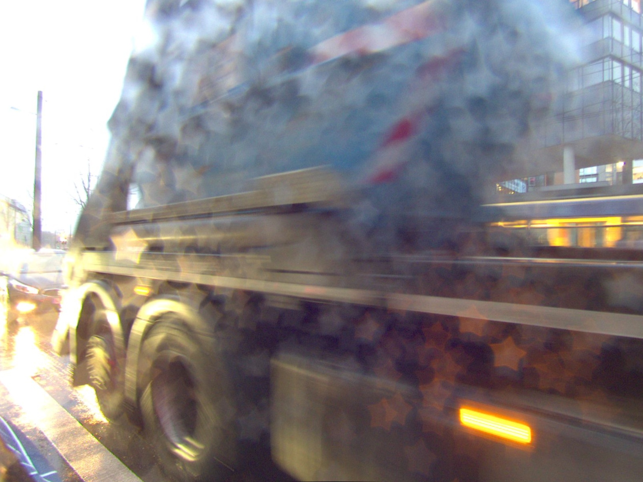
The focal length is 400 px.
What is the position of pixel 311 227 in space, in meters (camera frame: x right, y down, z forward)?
(-0.05, -0.07, 1.97)

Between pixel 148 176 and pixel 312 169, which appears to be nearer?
pixel 312 169

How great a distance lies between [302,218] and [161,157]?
1.63 metres

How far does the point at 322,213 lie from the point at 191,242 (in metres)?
0.87

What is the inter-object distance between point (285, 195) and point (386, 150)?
24.4 inches

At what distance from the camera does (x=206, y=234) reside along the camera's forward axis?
6.77ft

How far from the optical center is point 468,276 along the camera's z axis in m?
3.41

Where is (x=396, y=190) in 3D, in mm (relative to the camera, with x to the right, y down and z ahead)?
(443, -290, 2355)

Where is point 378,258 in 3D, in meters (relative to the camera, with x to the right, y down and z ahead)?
(0.34, 0.10, 2.36)

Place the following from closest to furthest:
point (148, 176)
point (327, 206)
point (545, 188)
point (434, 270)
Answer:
point (545, 188) < point (327, 206) < point (434, 270) < point (148, 176)

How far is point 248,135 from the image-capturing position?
2.53 meters

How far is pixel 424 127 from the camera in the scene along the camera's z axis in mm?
2280

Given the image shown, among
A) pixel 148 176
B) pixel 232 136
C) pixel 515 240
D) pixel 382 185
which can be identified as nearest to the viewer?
pixel 515 240

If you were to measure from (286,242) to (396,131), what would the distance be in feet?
2.84

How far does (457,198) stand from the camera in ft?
10.6

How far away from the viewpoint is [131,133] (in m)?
3.26

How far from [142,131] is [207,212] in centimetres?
153

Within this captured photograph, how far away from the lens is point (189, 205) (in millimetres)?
2547

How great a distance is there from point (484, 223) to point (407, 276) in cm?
97

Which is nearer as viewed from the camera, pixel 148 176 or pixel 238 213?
pixel 238 213

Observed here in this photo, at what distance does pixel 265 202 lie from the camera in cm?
187

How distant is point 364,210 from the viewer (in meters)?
2.43
